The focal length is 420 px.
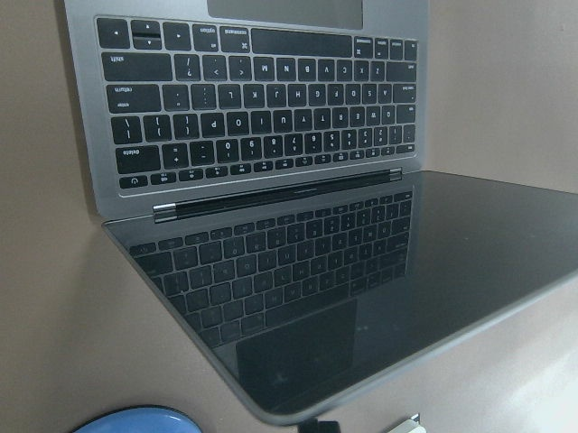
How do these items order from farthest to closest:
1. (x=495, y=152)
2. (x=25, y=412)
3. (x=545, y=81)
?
(x=545, y=81) → (x=495, y=152) → (x=25, y=412)

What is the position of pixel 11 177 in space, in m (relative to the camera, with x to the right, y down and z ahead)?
(-0.157, -0.024, 0.237)

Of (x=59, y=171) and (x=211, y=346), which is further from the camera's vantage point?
(x=59, y=171)

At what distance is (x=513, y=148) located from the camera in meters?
0.517

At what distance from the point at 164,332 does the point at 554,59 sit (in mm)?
566

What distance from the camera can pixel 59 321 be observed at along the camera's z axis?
0.264 metres

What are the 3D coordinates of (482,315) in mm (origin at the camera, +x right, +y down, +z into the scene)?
(66, 33, 143)

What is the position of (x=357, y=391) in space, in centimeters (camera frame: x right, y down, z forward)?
(1.8, 4.6, 11.1)

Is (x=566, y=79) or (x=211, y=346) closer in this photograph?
(x=211, y=346)

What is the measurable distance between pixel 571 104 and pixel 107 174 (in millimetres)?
610

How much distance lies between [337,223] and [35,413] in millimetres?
226

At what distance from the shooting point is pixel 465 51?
0.435 m

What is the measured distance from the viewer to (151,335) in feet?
0.984

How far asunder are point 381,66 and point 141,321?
0.928ft

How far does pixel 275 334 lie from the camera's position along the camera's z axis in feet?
0.446

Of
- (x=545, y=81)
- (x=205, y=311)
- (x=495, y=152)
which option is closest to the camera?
(x=205, y=311)

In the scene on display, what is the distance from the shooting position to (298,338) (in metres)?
0.133

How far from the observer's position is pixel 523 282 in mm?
166

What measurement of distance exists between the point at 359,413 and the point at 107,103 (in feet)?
1.255

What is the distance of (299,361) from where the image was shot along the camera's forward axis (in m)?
0.122

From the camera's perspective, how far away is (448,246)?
0.207 metres

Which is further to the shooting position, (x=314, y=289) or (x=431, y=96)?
(x=431, y=96)

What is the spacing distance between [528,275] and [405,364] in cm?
8.5
